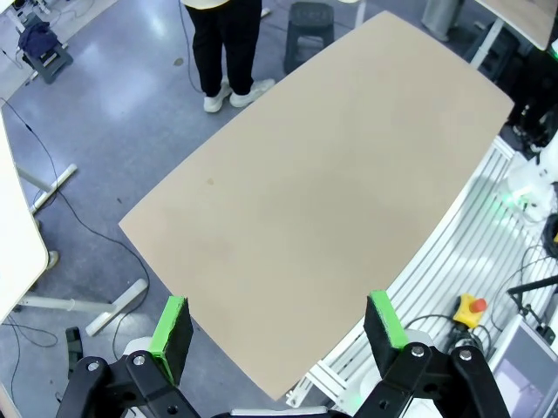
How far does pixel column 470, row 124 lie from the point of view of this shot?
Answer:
Estimated at 82.4 centimetres.
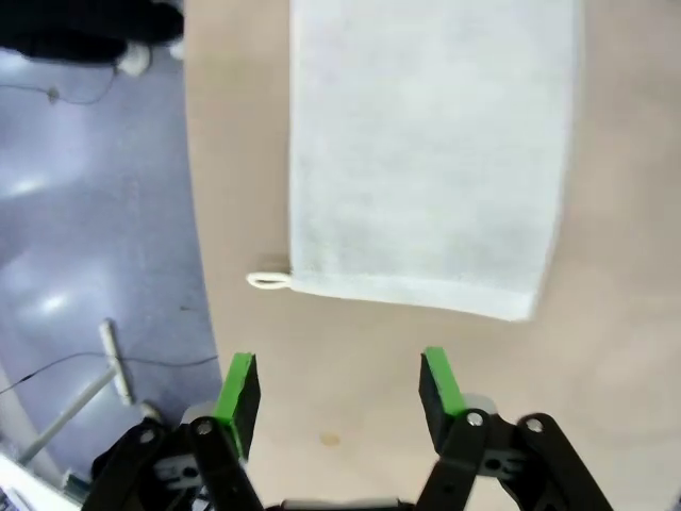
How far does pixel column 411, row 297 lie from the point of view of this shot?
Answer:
Estimated at 28.2 centimetres.
